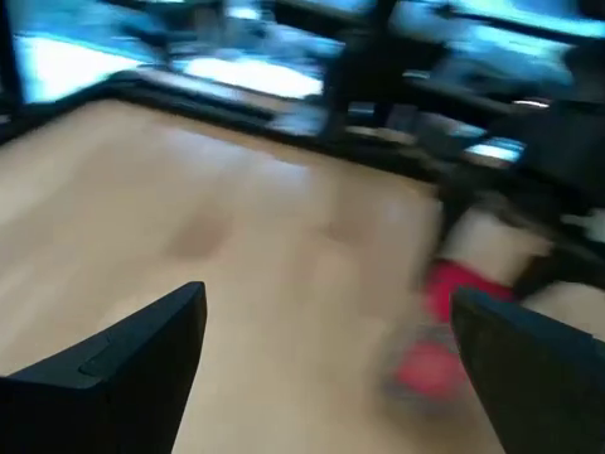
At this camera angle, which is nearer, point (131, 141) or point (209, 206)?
point (209, 206)

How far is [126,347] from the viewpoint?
0.067 meters

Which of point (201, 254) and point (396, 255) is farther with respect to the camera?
point (396, 255)

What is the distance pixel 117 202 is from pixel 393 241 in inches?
11.91

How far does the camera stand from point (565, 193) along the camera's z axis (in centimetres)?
24.4

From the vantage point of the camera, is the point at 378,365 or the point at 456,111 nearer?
the point at 378,365

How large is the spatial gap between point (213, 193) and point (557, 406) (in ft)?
1.403

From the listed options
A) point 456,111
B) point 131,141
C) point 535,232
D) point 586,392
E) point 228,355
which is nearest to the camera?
point 586,392

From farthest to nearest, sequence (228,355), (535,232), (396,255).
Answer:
(396,255) → (228,355) → (535,232)

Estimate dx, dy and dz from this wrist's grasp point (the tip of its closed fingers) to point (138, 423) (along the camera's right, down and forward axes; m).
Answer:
(-0.032, 0.013, -0.042)

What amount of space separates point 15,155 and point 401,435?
18.99 inches

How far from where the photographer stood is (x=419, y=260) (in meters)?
0.448

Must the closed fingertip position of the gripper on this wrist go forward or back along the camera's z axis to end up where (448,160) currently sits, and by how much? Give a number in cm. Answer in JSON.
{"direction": "forward", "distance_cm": 15.7}

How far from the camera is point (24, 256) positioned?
32.9 centimetres

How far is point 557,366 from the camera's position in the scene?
0.071 metres

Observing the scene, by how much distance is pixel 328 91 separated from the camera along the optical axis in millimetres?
580

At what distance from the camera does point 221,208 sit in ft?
1.466

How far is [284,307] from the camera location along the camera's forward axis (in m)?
0.349

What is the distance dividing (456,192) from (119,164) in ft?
1.258

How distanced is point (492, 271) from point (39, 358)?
0.431 metres

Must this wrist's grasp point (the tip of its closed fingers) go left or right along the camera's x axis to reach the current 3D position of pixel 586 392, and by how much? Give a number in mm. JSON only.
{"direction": "right", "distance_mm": 40}

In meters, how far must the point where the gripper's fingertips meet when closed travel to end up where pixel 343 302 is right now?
0.266

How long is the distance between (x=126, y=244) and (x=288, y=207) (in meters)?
0.185

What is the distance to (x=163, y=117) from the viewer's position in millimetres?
601

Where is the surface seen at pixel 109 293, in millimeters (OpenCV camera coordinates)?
(-156, 53, 319)

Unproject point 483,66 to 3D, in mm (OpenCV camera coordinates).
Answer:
(420, -374, 972)

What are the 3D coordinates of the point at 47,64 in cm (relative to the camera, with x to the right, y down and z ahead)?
(-183.9, -116.7, 283.2)
